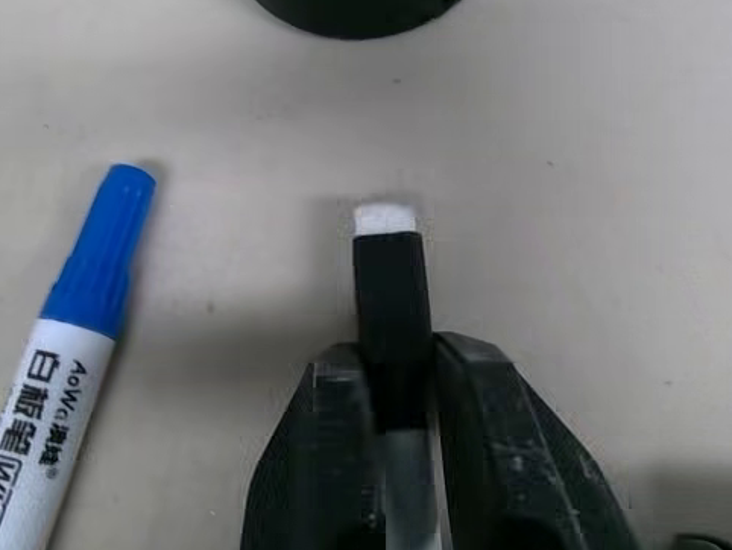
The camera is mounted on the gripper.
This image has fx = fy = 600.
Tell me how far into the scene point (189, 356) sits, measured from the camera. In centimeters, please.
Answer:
About 10.8 centimeters.
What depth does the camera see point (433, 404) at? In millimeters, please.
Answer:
About 94 millimeters.
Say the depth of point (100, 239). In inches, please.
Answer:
About 4.2 inches.
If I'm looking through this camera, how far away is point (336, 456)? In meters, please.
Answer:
About 0.068 meters.
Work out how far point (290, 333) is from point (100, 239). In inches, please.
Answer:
About 1.5 inches.
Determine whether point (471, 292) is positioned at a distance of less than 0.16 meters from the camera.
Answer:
Yes.
